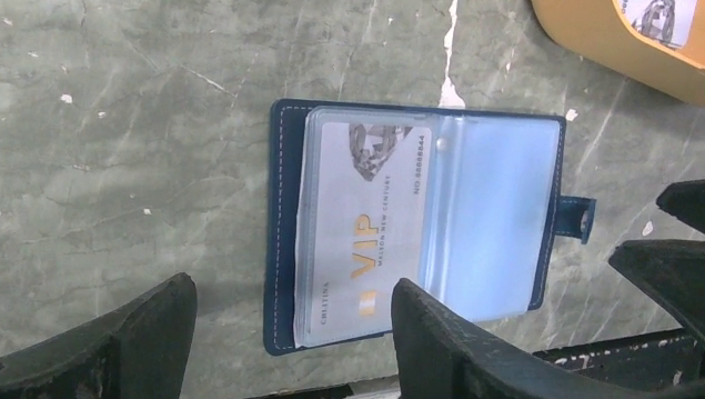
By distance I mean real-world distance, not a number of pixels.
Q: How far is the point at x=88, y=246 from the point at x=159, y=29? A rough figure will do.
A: The point at x=88, y=246 and the point at x=159, y=29 are 8 cm apart.
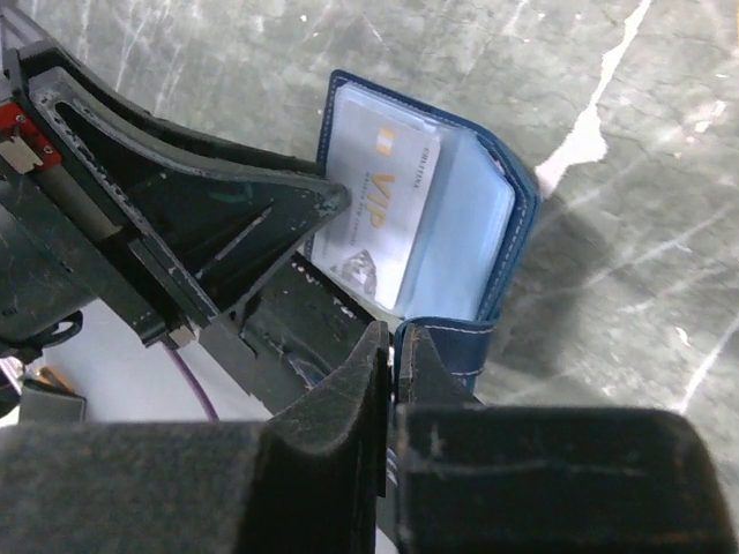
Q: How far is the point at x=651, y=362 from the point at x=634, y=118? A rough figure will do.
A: The point at x=651, y=362 and the point at x=634, y=118 are 9 cm apart.
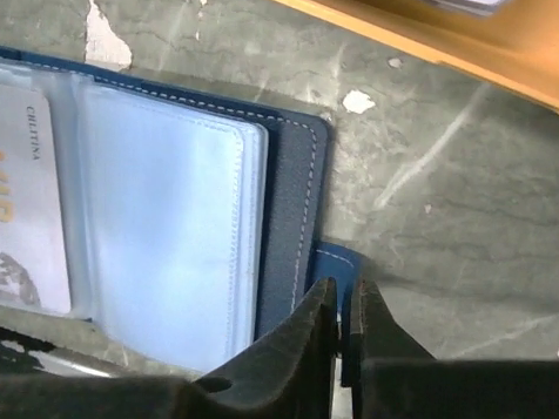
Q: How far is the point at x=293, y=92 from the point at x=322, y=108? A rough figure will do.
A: The point at x=293, y=92 and the point at x=322, y=108 are 1 cm apart.
